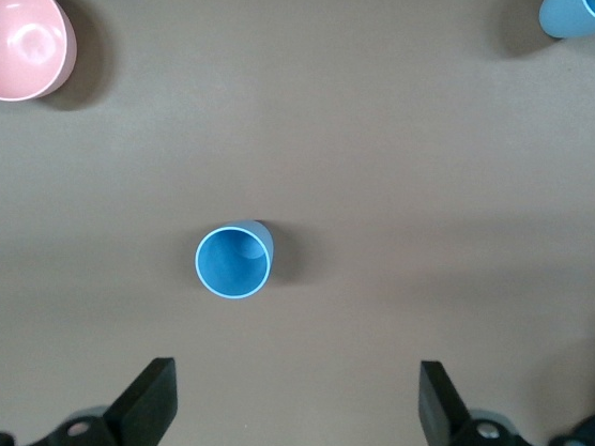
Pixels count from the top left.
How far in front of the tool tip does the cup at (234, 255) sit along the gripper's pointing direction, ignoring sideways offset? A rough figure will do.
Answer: Roughly 14 inches.
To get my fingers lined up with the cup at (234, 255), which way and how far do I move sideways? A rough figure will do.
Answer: Left 4 inches.
